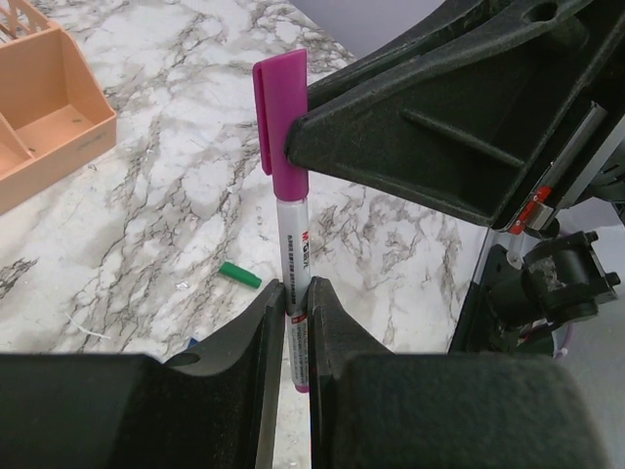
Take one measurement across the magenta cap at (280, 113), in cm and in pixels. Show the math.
True size ≈ 4.0 cm
Edge pixels: (279, 55), (283, 201)
Apparent size = √((283 - 279)² + (201 - 55)²) = 146 px
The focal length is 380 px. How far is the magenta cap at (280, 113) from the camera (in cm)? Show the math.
Distance = focal length · true size / apparent size = 380 · 4.0 / 146 = 10.4 cm
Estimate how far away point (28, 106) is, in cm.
33.9
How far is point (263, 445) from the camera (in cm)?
8.2
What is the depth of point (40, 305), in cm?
29.5
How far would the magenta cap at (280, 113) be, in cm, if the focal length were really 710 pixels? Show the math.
Distance = focal length · true size / apparent size = 710 · 4.0 / 146 = 19.5 cm
